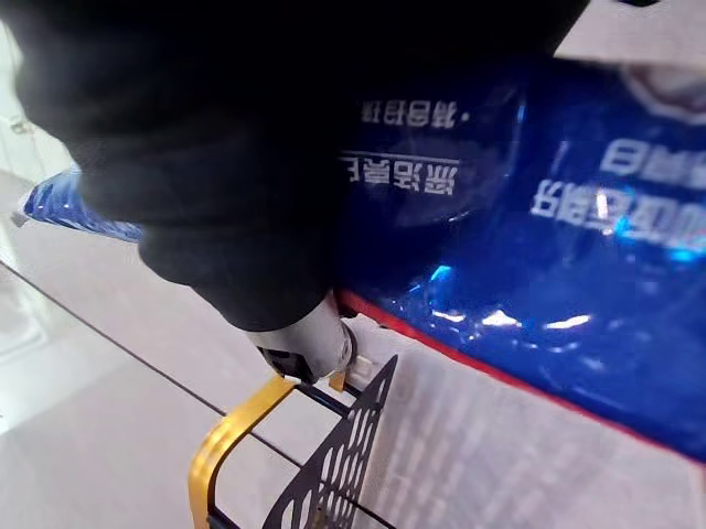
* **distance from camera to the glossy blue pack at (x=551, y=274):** 6.3 cm
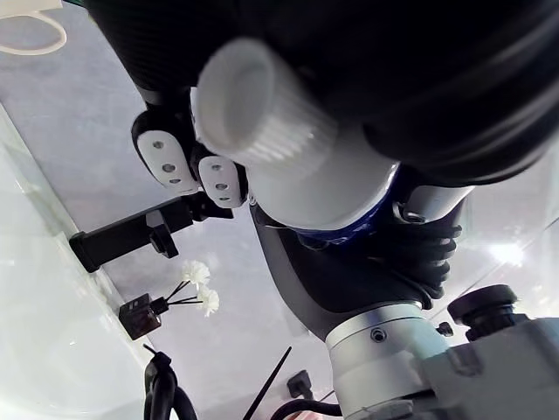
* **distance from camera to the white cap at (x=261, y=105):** 5.7 cm
